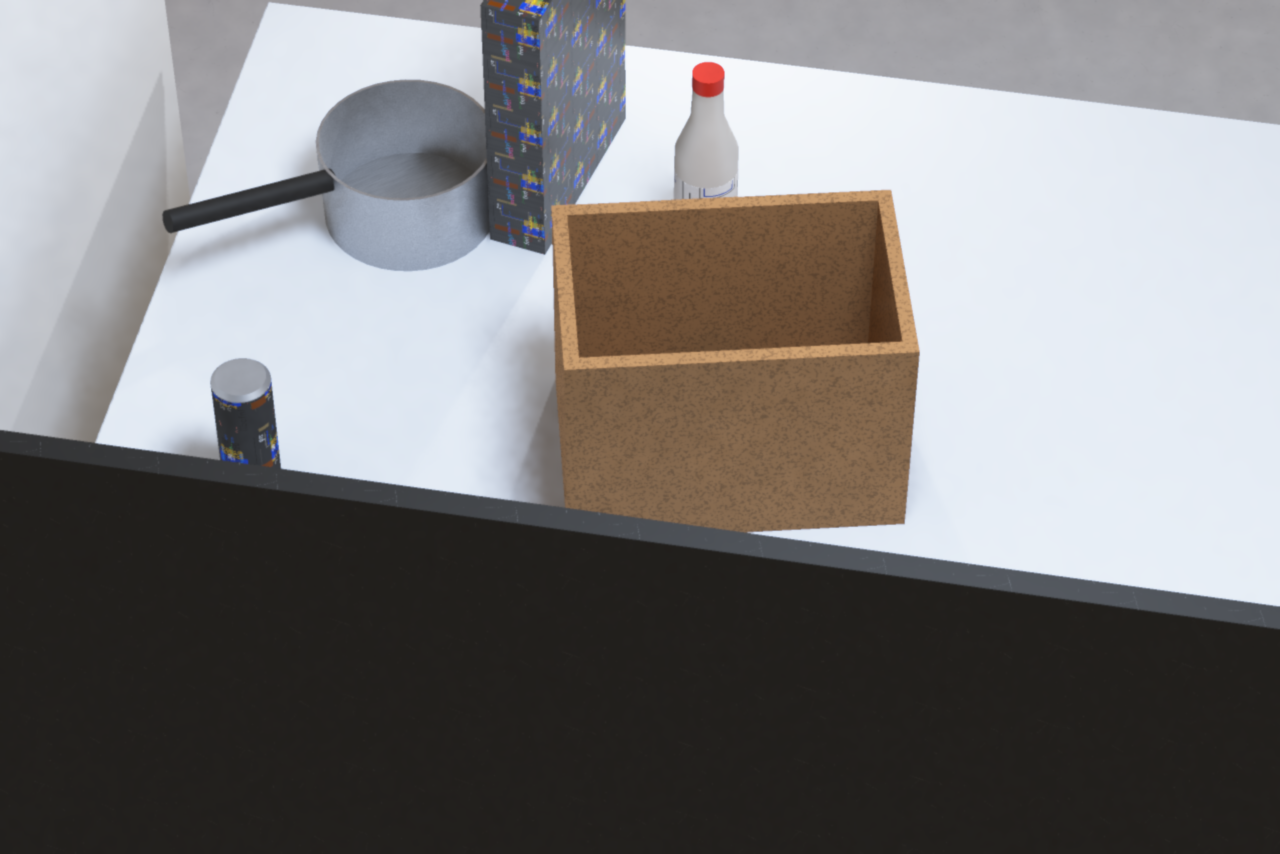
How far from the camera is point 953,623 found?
235.8cm

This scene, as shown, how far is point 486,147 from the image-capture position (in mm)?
3212

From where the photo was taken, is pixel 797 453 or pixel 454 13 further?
pixel 454 13

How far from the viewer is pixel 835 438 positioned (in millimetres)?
2966

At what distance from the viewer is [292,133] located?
11.166 ft

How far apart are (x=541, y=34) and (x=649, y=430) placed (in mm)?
396

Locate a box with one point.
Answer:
[548,107]

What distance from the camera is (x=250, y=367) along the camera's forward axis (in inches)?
118.10

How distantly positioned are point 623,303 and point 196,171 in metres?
1.60

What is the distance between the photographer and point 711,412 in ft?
9.62

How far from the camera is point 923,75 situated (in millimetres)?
4700

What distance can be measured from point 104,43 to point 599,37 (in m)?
0.51

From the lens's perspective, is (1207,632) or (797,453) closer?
(1207,632)

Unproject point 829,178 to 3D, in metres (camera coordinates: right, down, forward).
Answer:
(0.185, -0.243, 3.361)

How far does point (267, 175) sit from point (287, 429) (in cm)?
34.1

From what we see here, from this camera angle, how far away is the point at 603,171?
336.7 centimetres

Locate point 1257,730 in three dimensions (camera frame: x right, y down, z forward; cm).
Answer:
(42.8, 21.0, 238.3)

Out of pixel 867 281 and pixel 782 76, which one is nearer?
pixel 867 281
